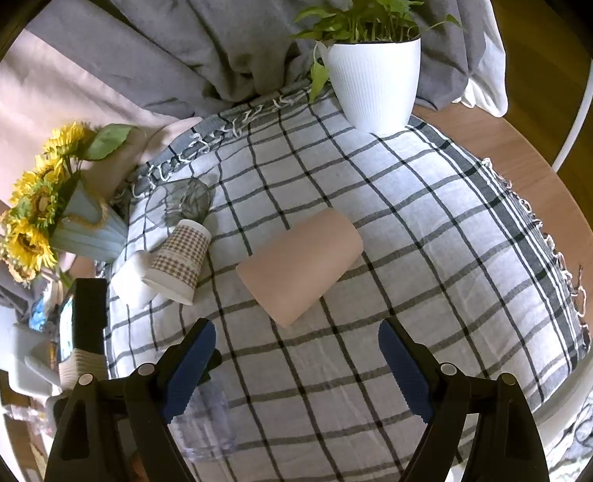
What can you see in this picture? My two gripper fingers are over a table with a black-and-white checked cloth, on which lie a pinkish-tan cup-like object and a patterned paper cup, with a potted green plant and yellow sunflowers near the edges.
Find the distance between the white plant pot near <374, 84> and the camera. 236 millimetres.
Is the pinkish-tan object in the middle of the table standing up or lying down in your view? Lying on its side
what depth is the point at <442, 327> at 186 millimetres.
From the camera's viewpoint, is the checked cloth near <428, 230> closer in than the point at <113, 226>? Yes.
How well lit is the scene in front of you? The tabletop is brightly and fairly evenly lit.
